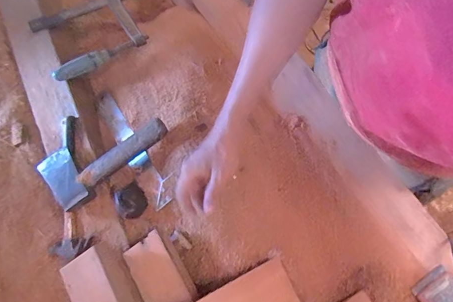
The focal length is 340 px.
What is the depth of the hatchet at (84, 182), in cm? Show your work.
Edge pixels: (57, 203), (160, 118)
Actual size ≈ 25.0 cm
Size in the image = √((160 − 57)² + (203 − 118)²) = 134 px
Distance from the camera = focal length × actual size ÷ size in the image = 340 × 25.0 ÷ 134 = 63.4 cm
